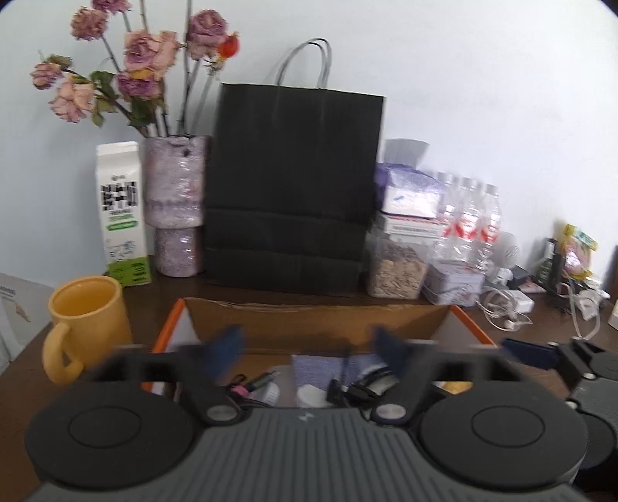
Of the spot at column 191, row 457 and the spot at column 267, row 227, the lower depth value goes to the spot at column 191, row 457.
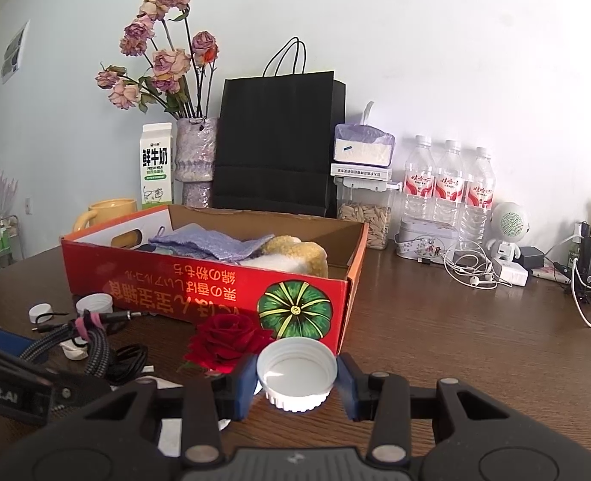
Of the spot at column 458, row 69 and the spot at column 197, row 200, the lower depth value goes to the spot at column 458, row 69.
